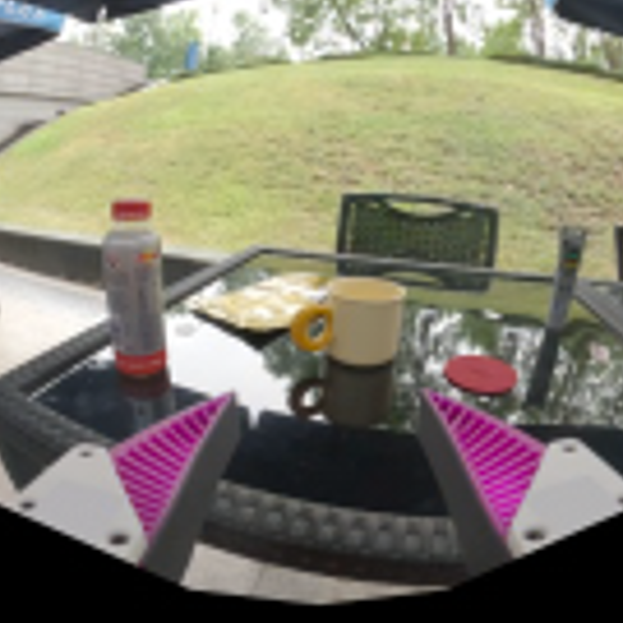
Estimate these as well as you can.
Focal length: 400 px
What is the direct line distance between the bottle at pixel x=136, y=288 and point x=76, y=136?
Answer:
6.04 meters
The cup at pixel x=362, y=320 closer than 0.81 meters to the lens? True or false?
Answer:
True
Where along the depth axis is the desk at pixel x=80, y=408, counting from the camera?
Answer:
0.32 meters
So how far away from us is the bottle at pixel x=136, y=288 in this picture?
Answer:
0.35 meters
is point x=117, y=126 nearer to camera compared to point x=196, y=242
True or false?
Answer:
False
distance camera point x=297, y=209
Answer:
3.29 meters
